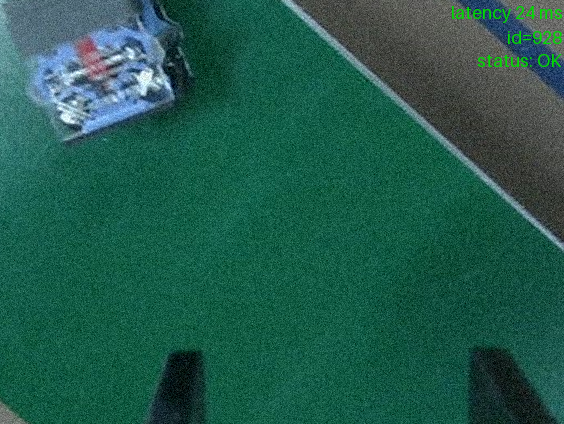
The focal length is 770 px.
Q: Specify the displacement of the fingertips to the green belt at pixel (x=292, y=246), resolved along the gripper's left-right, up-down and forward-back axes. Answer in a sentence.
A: For the tool tip to get to the green belt at pixel (x=292, y=246), move it 0.008 m left, 0.012 m up and 0.066 m forward.
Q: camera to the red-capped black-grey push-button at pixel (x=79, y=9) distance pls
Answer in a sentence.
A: From the lens, the red-capped black-grey push-button at pixel (x=79, y=9) is about 0.196 m away.
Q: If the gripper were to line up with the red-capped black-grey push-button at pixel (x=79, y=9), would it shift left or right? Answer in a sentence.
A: To center on the red-capped black-grey push-button at pixel (x=79, y=9), the arm must translate left.
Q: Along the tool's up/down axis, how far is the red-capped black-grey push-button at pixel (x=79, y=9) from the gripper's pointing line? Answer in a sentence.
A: Relative to where the jaws point in the wrist view, the red-capped black-grey push-button at pixel (x=79, y=9) is 0.080 m up.
